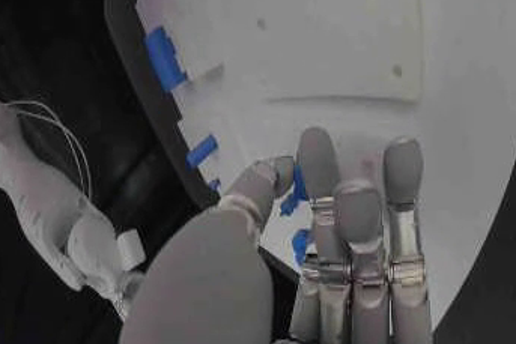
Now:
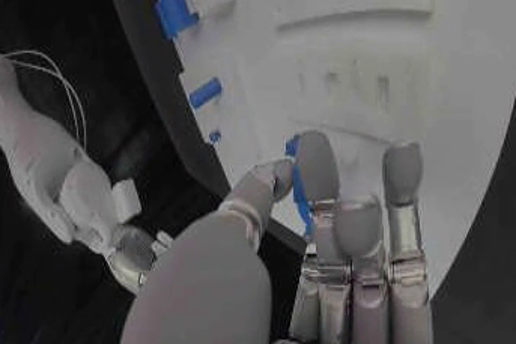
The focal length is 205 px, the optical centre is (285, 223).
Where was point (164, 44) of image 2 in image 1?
[163, 92]
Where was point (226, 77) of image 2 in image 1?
[221, 136]
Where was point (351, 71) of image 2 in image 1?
[339, 151]
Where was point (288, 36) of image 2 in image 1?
[276, 107]
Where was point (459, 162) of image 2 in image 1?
[450, 235]
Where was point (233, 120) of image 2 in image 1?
[233, 176]
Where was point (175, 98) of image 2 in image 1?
[176, 143]
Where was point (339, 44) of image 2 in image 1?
[326, 121]
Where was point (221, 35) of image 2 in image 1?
[214, 96]
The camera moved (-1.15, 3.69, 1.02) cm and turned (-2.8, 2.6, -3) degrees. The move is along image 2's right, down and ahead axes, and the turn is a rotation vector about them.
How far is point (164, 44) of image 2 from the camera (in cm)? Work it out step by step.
In image 1: (163, 92)
Lens distortion: too large to triangulate
Depth ≈ 26.6 cm
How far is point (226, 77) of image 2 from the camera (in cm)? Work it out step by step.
In image 1: (221, 136)
Lens distortion: too large to triangulate
Depth ≈ 19.2 cm
